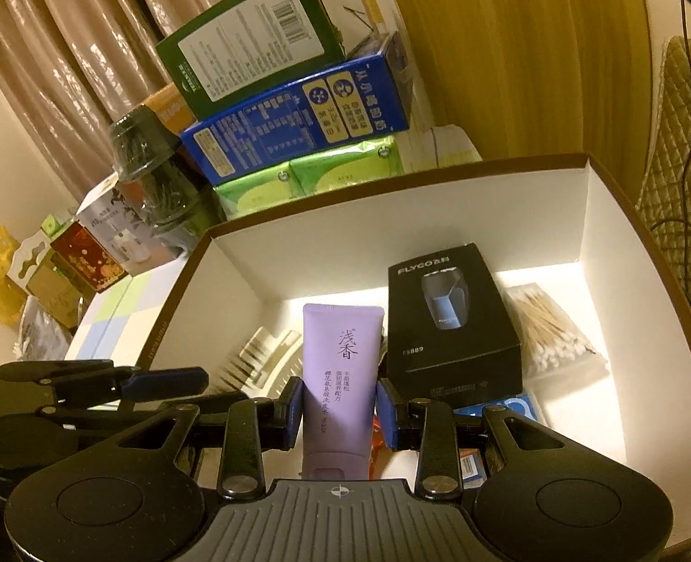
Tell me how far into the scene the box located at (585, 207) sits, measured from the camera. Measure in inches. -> 8.6 in
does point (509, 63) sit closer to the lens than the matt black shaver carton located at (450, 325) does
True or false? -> False
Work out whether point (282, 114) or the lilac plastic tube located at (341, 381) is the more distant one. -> Point (282, 114)
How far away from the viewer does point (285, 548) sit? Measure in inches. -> 1.5 in
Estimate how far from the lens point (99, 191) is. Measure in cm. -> 45.9 cm
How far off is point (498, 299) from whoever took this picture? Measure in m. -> 0.201 m
